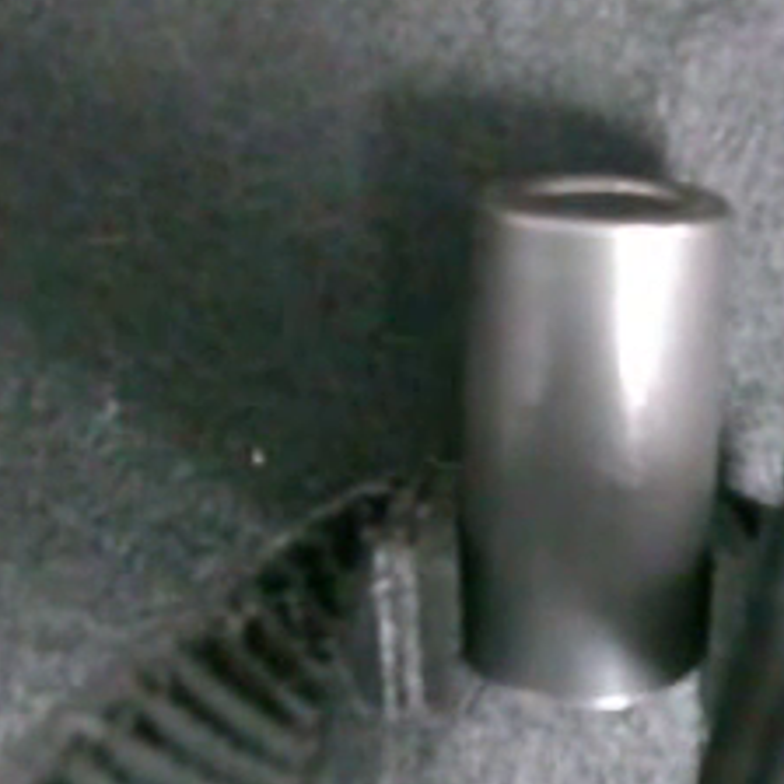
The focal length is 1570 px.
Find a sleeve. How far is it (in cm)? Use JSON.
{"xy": [593, 400], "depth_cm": 12.5}
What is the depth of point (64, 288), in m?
0.17
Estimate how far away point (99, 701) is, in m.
0.10
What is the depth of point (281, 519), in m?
0.18
